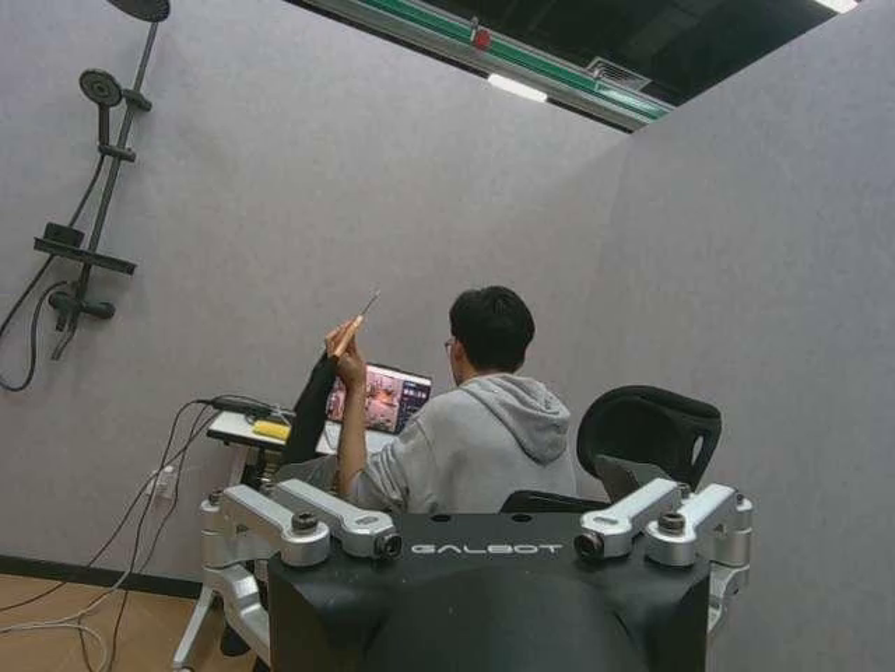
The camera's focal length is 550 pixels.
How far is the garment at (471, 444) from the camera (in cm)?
111.1
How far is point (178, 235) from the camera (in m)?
1.923
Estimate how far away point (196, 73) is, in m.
1.911
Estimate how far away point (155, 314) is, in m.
1.918
